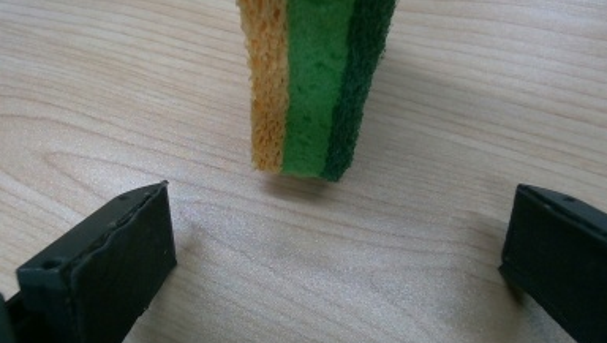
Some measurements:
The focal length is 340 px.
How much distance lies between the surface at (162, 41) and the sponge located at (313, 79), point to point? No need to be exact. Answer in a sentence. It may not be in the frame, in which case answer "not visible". A string stretched from the surface at (162, 41) to the sponge located at (313, 79) would measure 9 centimetres.
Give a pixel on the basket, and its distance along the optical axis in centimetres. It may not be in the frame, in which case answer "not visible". not visible
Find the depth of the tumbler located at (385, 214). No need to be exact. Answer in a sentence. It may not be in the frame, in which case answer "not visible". not visible
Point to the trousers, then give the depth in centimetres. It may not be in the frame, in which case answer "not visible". not visible
